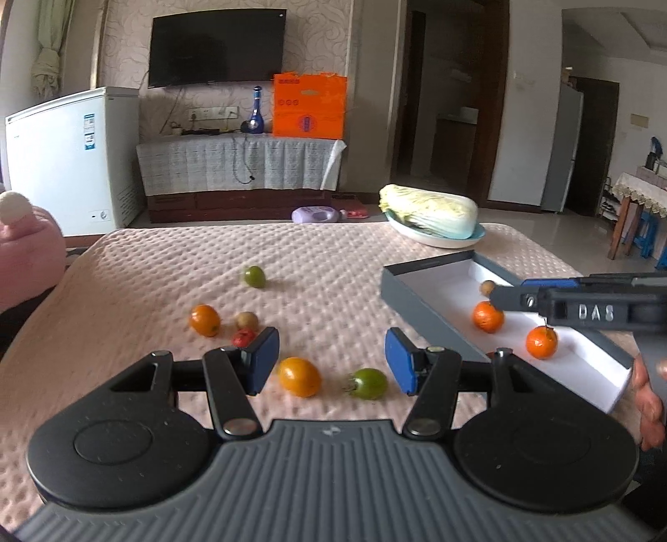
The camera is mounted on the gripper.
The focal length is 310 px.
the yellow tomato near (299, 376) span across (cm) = 3.7
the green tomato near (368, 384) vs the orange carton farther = orange carton
